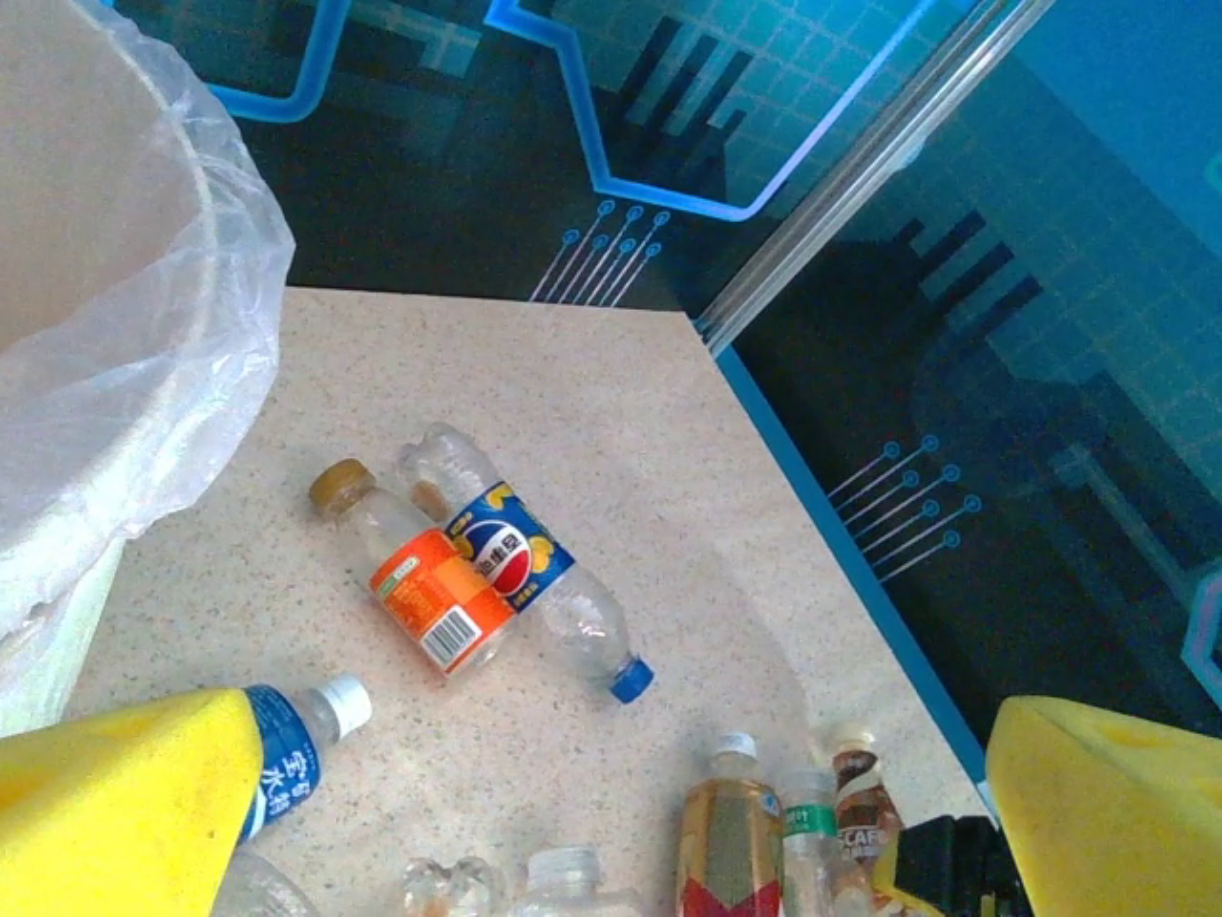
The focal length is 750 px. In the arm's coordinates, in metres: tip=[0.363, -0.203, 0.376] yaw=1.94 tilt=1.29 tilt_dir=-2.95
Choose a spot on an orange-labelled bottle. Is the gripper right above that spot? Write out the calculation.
Orange-labelled bottle: at (432, 591)
Going straight down, the gripper lands: below the image
Offset right in the image ≈ 0.057 m
Offset up in the image ≈ 0.208 m
Image right, in the arm's axes = (cos(yaw), sin(yaw)) = (cos(1.94), sin(1.94)) = (-0.361, 0.933)
Image up, in the arm's axes = (-sin(yaw), cos(yaw)) = (-0.933, -0.361)
Move = offset right × image right + offset up × image up = 0.057 × (-0.361, 0.933) + 0.208 × (-0.933, -0.361) = (-0.215, -0.022) m
Goal = tip + move = (0.363, -0.203) + (-0.215, -0.022) = (0.148, -0.225) m
Length of the move = √((-0.215)² + (-0.022)²) = 0.216 m
Lined up (within 0.02 m)? 0.216 ≥ 0.02, so no
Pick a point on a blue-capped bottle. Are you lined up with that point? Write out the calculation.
Blue-capped bottle: at (524, 564)
Going straight down, the gripper lands: below the image
Offset right in the image ≈ 0.113 m
Offset up in the image ≈ 0.249 m
Image right, in the arm's axes = (cos(yaw), sin(yaw)) = (cos(1.94), sin(1.94)) = (-0.361, 0.933)
Image up, in the arm's axes = (-sin(yaw), cos(yaw)) = (-0.933, -0.361)
Move = offset right × image right + offset up × image up = 0.113 × (-0.361, 0.933) + 0.249 × (-0.933, -0.361) = (-0.273, 0.016) m
Goal = tip + move = (0.363, -0.203) + (-0.273, 0.016) = (0.090, -0.187) m
Length of the move = √((-0.273)² + 0.016²) = 0.273 m
Lined up (within 0.02 m)? 0.273 ≥ 0.02, so no
